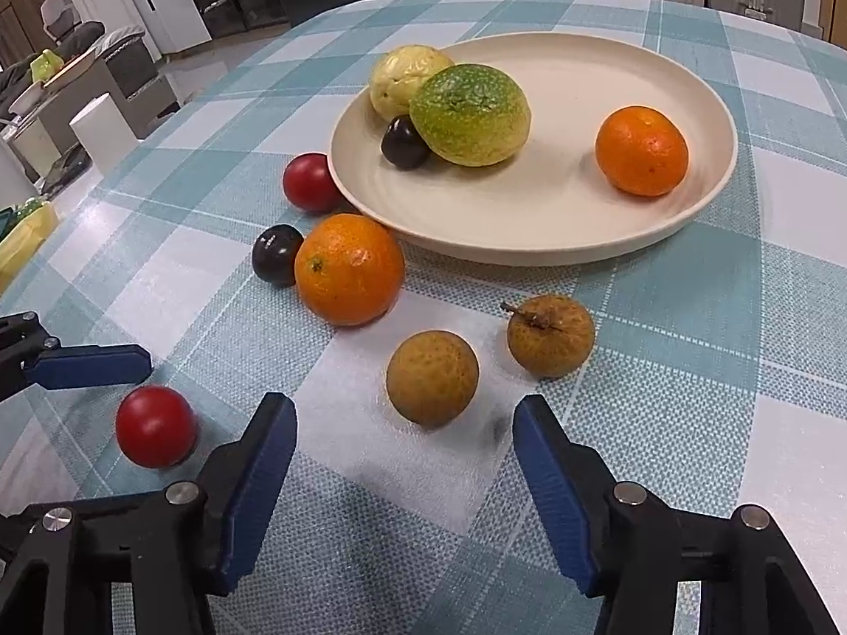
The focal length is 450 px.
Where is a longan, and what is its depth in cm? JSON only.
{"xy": [431, 377], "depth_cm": 12.3}
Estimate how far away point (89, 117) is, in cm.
48.3
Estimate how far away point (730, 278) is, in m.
0.140
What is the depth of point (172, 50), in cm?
261.0
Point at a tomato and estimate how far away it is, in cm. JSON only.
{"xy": [157, 425], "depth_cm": 13.5}
